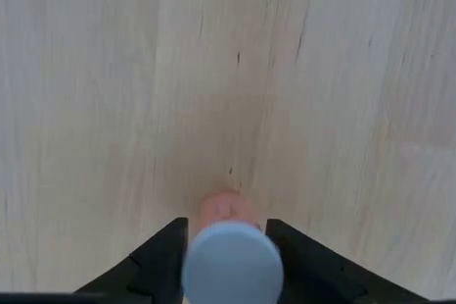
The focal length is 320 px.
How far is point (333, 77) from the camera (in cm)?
12.7
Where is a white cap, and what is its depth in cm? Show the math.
Location: (232, 271)
Opposite edges: (185, 260), (281, 286)
Apparent size = √((281 − 185)² + (286 − 260)²) = 99 px
Real size ≈ 2.5 cm
Distance from the camera = focal length × real size ÷ apparent size = 320 × 2.5 ÷ 99 = 8.1 cm
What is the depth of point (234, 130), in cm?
13.3
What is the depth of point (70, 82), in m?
0.13
